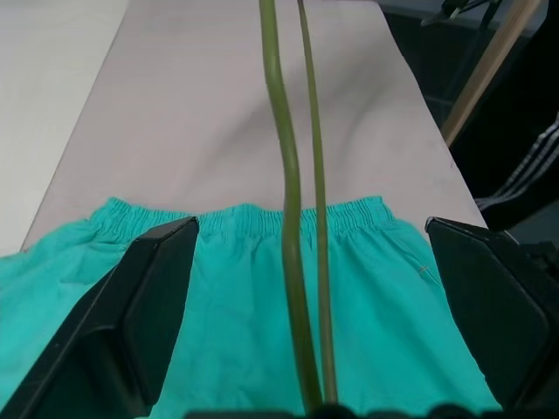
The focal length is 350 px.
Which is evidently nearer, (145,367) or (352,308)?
(145,367)

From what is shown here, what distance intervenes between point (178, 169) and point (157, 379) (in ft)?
0.866

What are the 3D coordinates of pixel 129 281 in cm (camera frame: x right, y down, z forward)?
(-3.0, 1.4, 6.8)

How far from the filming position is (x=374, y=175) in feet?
1.074

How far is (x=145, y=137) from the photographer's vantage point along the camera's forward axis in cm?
34.2

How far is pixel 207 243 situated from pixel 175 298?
0.522 feet

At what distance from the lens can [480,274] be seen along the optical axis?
79mm

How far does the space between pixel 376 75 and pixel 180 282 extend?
0.415m

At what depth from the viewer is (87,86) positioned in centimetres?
38.5

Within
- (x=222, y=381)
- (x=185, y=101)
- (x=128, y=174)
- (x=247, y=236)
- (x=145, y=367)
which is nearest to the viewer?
(x=145, y=367)

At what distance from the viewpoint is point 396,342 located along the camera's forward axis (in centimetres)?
22.2

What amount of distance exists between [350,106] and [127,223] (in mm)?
267

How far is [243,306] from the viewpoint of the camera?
0.737 feet

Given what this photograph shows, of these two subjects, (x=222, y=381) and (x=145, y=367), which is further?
(x=222, y=381)

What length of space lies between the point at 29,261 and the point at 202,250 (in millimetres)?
120

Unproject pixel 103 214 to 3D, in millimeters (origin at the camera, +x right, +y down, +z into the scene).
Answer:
(-132, 3, 257)

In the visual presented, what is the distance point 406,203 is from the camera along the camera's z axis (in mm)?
310

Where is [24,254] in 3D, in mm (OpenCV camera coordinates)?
(-182, 32, 242)

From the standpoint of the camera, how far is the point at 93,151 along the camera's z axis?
327mm

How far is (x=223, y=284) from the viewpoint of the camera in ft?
0.750

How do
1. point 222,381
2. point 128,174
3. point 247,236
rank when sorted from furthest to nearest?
point 128,174 → point 247,236 → point 222,381

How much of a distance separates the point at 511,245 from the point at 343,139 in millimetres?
291
